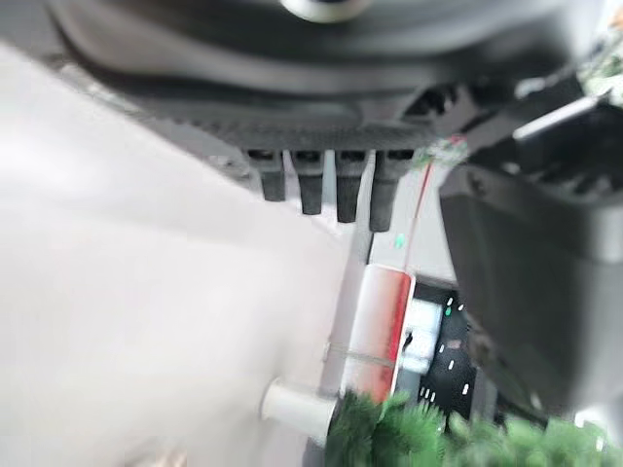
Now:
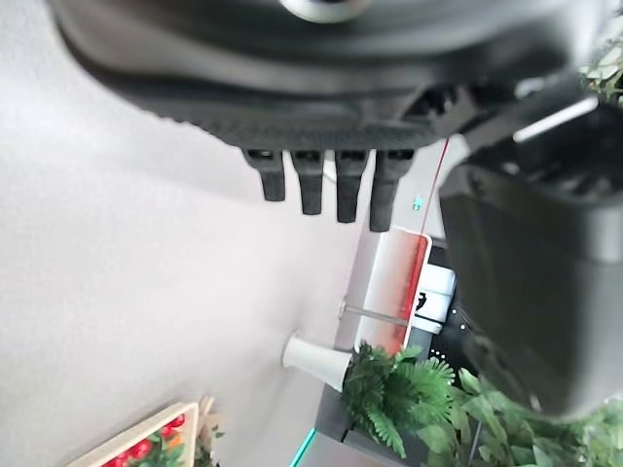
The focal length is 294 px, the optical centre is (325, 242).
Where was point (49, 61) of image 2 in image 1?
[22, 105]
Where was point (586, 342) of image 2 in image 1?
on the gripper
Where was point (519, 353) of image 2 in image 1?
on the gripper
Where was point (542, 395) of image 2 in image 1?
on the gripper
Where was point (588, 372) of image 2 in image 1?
on the gripper
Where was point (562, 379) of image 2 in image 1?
on the gripper
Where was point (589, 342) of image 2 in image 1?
on the gripper
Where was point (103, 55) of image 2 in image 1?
on the gripper
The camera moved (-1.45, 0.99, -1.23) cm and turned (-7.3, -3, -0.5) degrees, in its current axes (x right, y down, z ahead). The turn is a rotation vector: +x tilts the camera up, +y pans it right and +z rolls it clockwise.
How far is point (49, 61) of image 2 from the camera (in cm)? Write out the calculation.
In image 1: (22, 105)
Lens distortion: small
With the camera's turn undone = (22, 105) rotated by (7.3, 3, 0.5) degrees = (34, 62)
Disparity in x = 34 - 49 = -15 px
Pixels from centre = 34 - 325 = -291 px
Depth = (focal length × move right - pixels from centre × move ahead) / disparity = (294 × (-1.45) - (-291) × (-1.23)) / (-15) = (-426.3 - 357.93) / (-15) = -784.23 / (-15) = 52.3 cm
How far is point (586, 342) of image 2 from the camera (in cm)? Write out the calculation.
In image 1: it moves with the camera, so can't triangulate
Depth ≈ 6.0 cm
